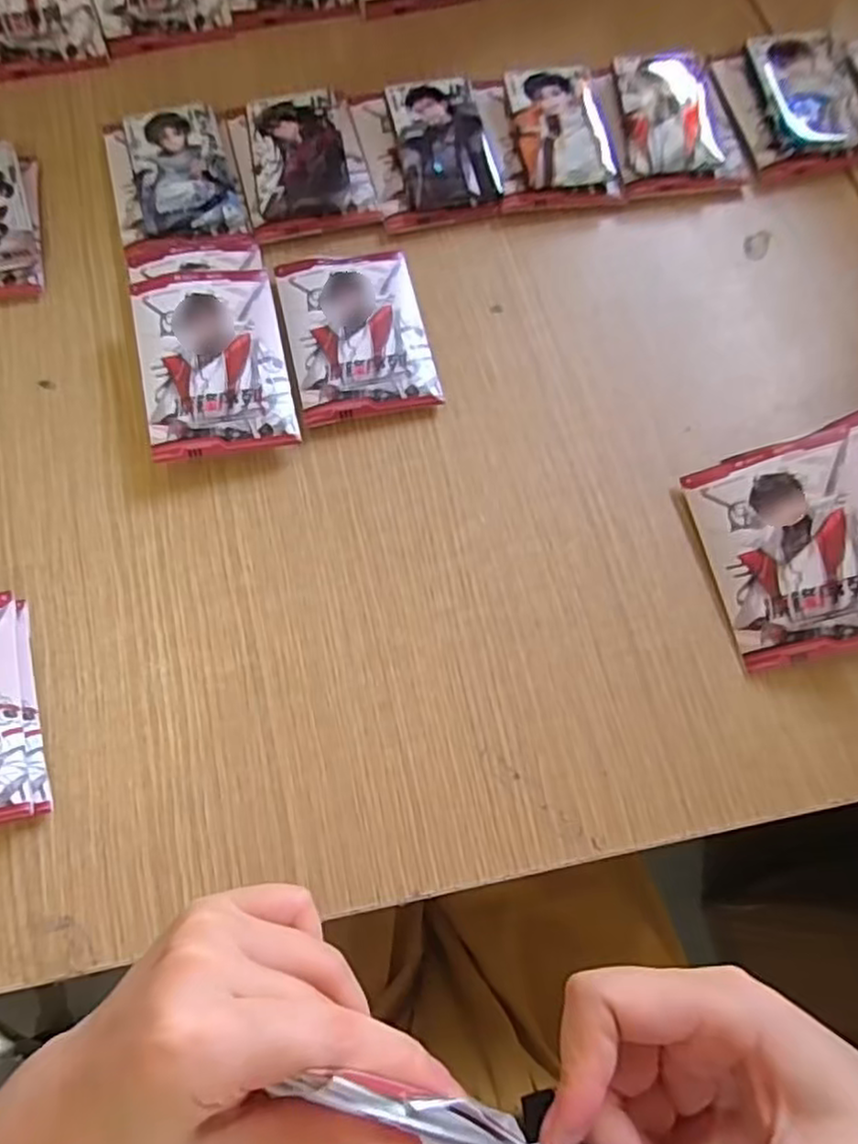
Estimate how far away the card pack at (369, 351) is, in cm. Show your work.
Edge pixels: (344, 258), (376, 416)
True size ≈ 8.6 cm
Size in the image = √((376 - 344)² + (416 - 258)²) = 161 px
Focal length ≈ 670 px
Distance = focal length × true size / size in the image = 670 × 8.6 / 161 = 35.8 cm
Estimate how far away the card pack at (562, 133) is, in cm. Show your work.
Edge pixels: (548, 68), (574, 194)
True size ≈ 7.4 cm
Size in the image = √((574 - 548)² + (194 - 68)²) = 129 px
Distance = focal length × true size / size in the image = 670 × 7.4 / 129 = 38.4 cm
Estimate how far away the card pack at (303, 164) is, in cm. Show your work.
Edge pixels: (281, 95), (321, 233)
True size ≈ 8.2 cm
Size in the image = √((321 - 281)² + (233 - 95)²) = 144 px
Distance = focal length × true size / size in the image = 670 × 8.2 / 144 = 38.2 cm
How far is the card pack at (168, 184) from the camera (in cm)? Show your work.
Edge pixels: (166, 108), (190, 239)
True size ≈ 7.6 cm
Size in the image = √((190 - 166)² + (239 - 108)²) = 133 px
Distance = focal length × true size / size in the image = 670 × 7.6 / 133 = 38.3 cm
